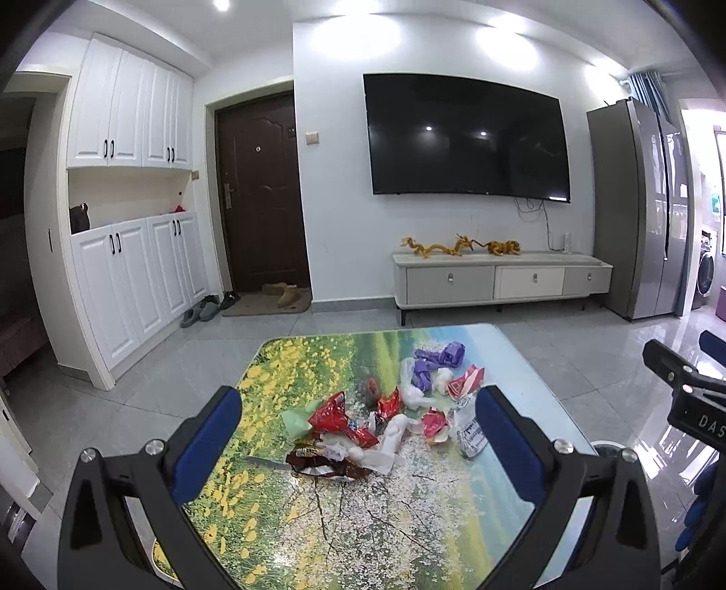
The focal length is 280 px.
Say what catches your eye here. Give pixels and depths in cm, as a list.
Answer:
- dark brown wrapper [318, 460]: 30.8 cm
- wall-mounted television [467, 139]: 152.8 cm
- low bench [453, 521]: 22.6 cm
- white printed bag [469, 437]: 32.8 cm
- low white cabinet [498, 282]: 165.9 cm
- purple plastic bag [435, 362]: 50.9 cm

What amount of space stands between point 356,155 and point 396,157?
272 mm

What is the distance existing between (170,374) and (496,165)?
248.6cm

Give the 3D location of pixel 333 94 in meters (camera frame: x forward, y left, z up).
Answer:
(1.517, 0.177, 1.460)

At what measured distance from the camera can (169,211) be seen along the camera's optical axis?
6.683ft

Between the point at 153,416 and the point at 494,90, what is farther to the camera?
the point at 494,90

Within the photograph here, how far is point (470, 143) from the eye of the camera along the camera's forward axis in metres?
1.54

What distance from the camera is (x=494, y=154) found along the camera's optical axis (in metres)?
1.55

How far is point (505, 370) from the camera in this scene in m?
0.48

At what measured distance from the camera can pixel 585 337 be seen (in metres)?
1.35

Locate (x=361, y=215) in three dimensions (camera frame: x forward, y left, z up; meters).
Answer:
(1.819, -0.017, 0.612)

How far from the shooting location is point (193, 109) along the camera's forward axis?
1.82m

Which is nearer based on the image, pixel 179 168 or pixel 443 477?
pixel 443 477

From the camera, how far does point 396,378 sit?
49.8 centimetres

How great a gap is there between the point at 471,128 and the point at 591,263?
135.2 cm

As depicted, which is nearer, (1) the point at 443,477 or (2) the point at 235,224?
(1) the point at 443,477

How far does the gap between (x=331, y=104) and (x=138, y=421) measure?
220.7 centimetres

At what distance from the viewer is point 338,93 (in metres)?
1.51
